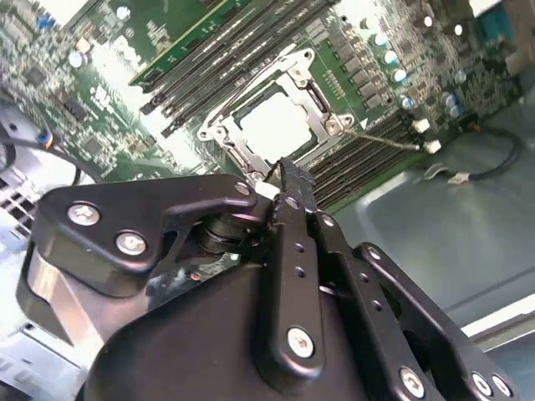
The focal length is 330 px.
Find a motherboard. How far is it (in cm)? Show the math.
Pixel: (159, 88)
Endpoints: (18, 105), (506, 105)
Span in pixels = 506 − 18 = 488 px
Actual span ≈ 36.0 cm
Distance = focal length × actual span / span in pixels = 330 × 36.0 / 488 = 24.3 cm
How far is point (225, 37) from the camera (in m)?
0.218
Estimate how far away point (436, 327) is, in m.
0.092
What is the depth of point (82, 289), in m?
0.067
